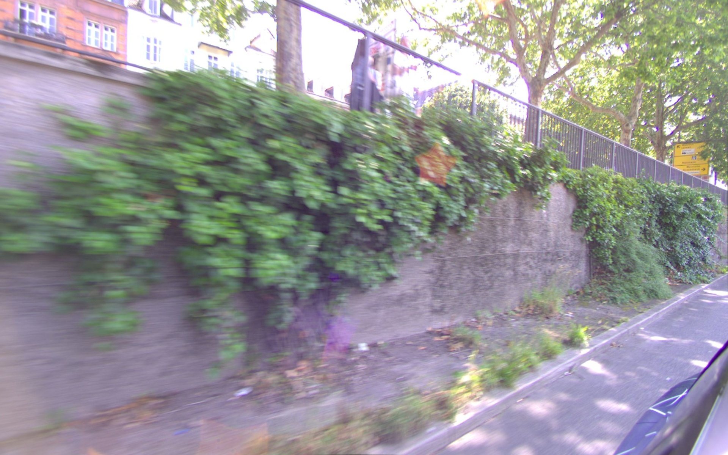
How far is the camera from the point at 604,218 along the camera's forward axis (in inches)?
294

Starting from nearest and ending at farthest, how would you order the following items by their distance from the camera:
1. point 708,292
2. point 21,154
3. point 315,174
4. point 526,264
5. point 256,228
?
1. point 21,154
2. point 256,228
3. point 315,174
4. point 526,264
5. point 708,292

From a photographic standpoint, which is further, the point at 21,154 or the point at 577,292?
the point at 577,292

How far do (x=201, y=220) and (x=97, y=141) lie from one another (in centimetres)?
80

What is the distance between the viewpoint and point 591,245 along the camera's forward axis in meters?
7.79

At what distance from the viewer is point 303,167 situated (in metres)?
2.74

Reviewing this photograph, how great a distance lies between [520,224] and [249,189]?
15.2ft

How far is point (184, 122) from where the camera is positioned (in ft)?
8.32

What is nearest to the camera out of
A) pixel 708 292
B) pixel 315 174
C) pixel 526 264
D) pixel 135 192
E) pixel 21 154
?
pixel 21 154

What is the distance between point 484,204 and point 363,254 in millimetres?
2035

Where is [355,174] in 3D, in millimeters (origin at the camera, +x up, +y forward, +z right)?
(383, 3093, -29)

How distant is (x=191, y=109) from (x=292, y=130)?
2.27ft

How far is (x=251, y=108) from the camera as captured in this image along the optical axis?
2.60 meters

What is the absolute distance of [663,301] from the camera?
7.13m

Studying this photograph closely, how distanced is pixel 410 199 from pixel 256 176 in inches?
52.6

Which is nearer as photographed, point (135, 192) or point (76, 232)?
point (76, 232)

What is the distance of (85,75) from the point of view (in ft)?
7.51

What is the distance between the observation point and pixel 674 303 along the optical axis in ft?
22.9

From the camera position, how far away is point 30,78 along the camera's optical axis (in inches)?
84.2

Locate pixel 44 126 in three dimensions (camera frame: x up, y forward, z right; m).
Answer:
(0.54, 2.18, -1.82)

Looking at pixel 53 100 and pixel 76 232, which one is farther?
pixel 53 100

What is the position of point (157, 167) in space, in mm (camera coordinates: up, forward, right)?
(329, 2301, -1230)

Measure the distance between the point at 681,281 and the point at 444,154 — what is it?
9.84 m
